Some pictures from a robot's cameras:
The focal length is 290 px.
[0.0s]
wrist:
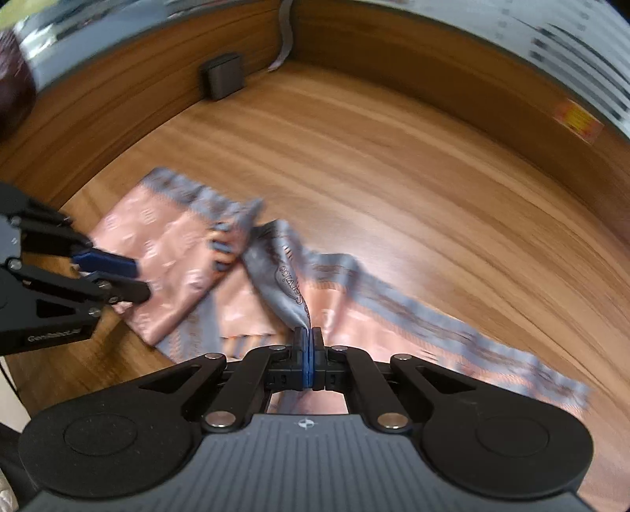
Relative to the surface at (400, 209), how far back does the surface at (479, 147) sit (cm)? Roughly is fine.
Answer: about 6 cm
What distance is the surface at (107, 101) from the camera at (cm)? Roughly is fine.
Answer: about 26 cm
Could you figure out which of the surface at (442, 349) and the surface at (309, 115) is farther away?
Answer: the surface at (309, 115)
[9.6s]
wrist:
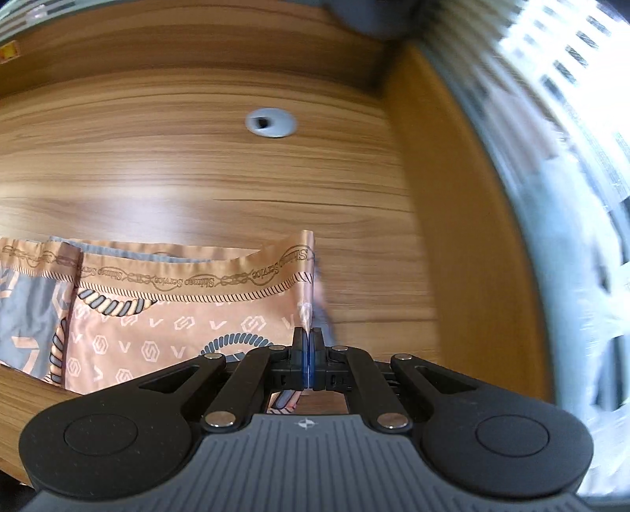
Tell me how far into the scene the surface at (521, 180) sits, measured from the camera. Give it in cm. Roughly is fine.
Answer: about 20 cm
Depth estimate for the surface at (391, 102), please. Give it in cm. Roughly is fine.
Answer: about 38 cm
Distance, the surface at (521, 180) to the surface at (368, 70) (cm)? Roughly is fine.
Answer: about 33 cm
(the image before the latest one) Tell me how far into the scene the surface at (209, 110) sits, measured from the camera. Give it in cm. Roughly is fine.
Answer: about 35 cm
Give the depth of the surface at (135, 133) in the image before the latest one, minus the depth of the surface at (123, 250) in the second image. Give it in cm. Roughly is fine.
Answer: 8 cm
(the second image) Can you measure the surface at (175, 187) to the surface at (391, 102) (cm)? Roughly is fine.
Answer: about 33 cm
